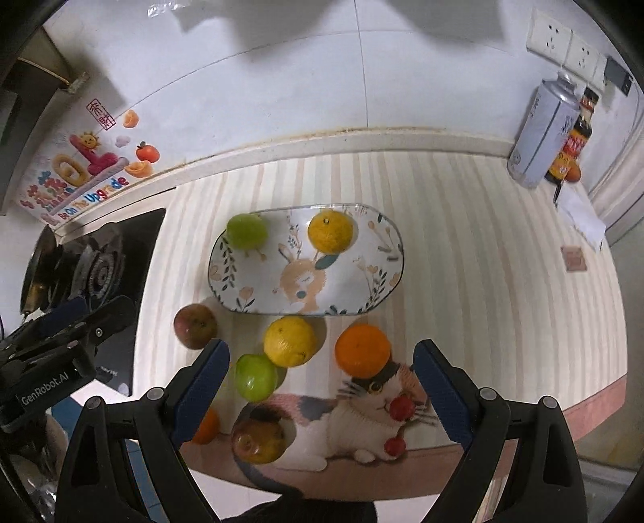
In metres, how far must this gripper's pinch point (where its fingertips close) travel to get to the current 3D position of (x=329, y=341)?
0.189

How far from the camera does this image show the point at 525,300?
274 mm

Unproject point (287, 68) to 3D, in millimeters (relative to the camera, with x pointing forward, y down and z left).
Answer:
(266, -296, 47)

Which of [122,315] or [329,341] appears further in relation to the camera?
[329,341]

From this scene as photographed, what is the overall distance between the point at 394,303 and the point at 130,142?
0.578 meters

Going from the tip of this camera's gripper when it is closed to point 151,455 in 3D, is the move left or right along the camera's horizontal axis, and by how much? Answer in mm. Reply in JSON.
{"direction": "left", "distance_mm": 46}

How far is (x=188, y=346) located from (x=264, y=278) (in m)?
0.147

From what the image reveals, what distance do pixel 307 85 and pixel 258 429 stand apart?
1.548 feet

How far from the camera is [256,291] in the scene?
0.344 meters

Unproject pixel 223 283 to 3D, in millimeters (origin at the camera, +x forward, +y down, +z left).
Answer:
(348, 15, 142)

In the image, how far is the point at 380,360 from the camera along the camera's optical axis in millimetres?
252

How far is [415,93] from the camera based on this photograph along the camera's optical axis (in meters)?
0.296

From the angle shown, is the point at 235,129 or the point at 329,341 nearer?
the point at 329,341

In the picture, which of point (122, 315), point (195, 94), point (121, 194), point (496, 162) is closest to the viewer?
point (122, 315)

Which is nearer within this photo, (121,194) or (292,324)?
(292,324)

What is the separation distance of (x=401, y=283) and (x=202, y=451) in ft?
1.279

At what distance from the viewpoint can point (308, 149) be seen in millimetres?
415

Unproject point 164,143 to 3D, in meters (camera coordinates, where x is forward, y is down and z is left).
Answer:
(0.375, -0.259, 0.311)

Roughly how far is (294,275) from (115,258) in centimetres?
42.5

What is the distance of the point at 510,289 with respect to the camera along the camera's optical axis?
0.934ft

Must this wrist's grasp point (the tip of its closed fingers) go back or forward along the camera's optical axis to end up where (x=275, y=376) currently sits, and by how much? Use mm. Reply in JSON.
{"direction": "forward", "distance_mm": 147}

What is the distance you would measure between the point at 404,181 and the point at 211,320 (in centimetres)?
36.9

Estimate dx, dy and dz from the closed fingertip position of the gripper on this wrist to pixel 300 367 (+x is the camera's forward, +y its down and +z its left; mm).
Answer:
(175, 85, 27)

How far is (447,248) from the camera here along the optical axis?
12.79 inches

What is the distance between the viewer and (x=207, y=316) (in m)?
0.312

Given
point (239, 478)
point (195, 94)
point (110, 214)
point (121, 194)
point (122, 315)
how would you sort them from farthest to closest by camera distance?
point (110, 214), point (121, 194), point (195, 94), point (239, 478), point (122, 315)

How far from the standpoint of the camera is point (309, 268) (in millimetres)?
343
